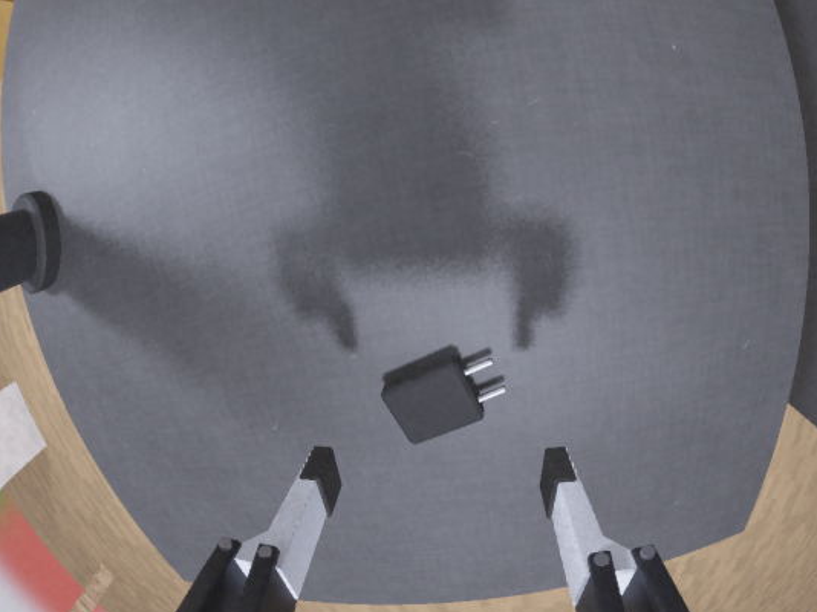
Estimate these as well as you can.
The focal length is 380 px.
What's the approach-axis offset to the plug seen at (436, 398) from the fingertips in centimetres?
6 centimeters.
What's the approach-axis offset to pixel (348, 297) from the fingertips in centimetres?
8 centimeters.
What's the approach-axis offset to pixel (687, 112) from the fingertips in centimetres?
8 centimeters.
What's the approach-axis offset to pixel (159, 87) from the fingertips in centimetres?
8 centimeters.
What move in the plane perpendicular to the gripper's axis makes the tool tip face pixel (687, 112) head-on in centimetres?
14 centimeters to the right, 16 centimeters up.
